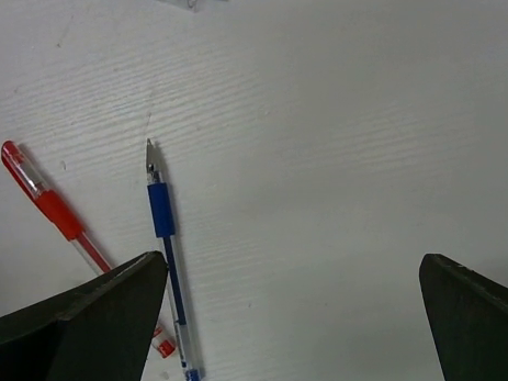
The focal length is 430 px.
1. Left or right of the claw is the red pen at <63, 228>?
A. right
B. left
B
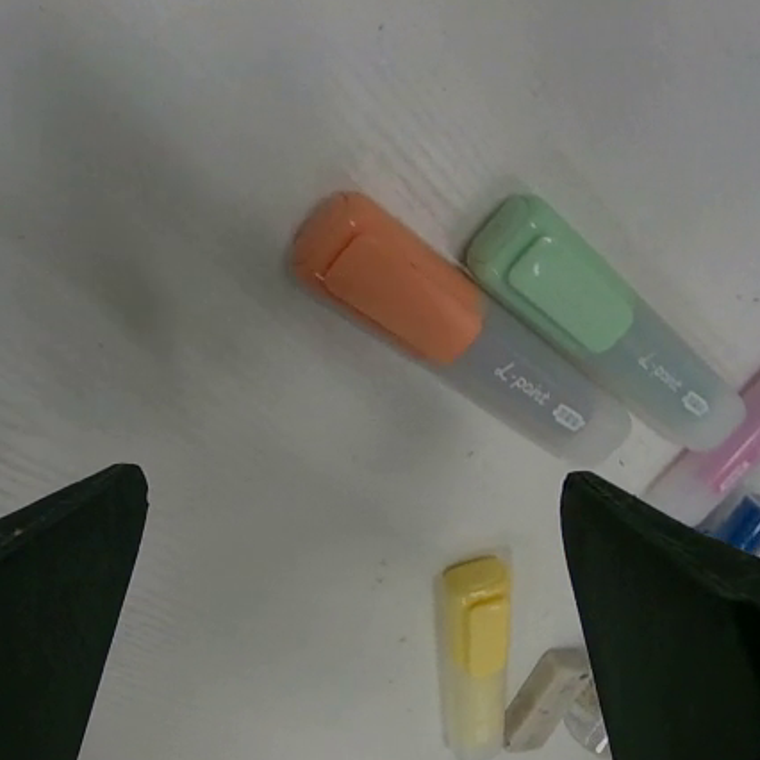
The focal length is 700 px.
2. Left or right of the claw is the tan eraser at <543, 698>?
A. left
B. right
B
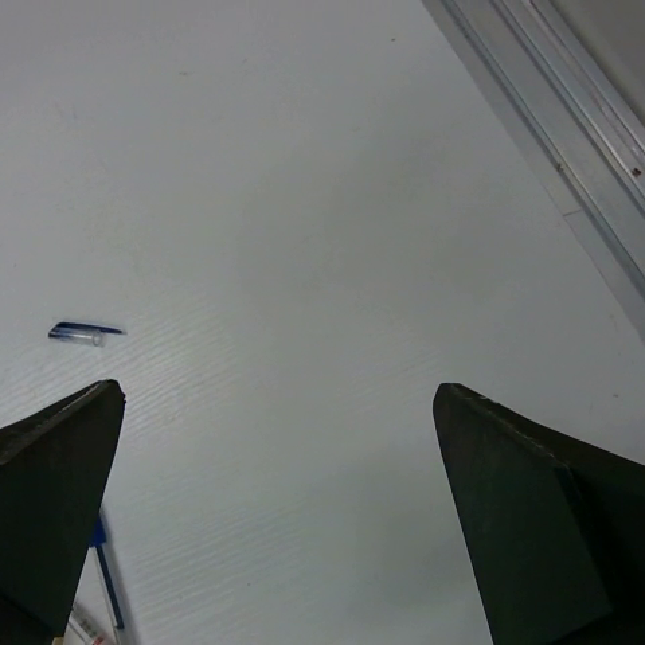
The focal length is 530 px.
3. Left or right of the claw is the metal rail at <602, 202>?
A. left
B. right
B
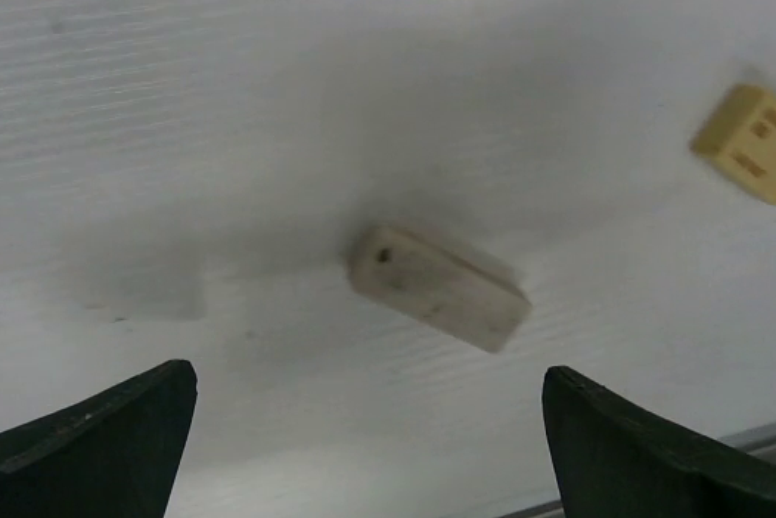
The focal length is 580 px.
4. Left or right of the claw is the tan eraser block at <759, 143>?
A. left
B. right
B
